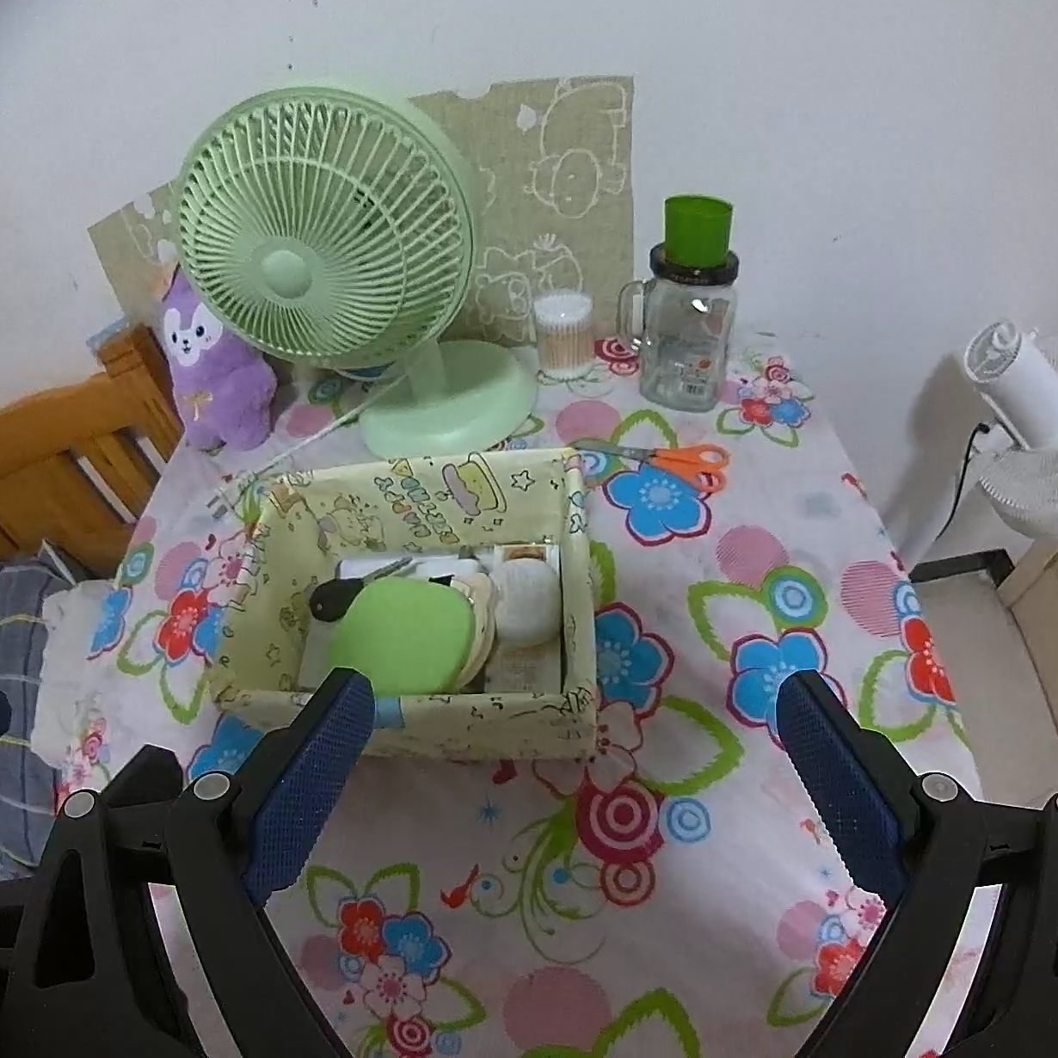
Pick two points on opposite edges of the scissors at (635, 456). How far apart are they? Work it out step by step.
Actual span ~ 12.5 cm
Opposite edges: (575, 447), (723, 471)
Span in pixels = sqrt((723 - 575)**2 + (471 - 447)**2) = 150 px
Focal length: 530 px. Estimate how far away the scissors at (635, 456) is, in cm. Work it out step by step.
Depth = focal length * actual span / span in pixels = 530 * 12.5 / 150 = 44.2 cm
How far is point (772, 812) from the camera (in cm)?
25.7
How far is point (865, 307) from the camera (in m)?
0.539
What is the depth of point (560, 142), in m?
0.388
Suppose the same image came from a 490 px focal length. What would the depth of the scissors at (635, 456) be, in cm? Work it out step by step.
Depth = focal length * actual span / span in pixels = 490 * 12.5 / 150 = 40.8 cm
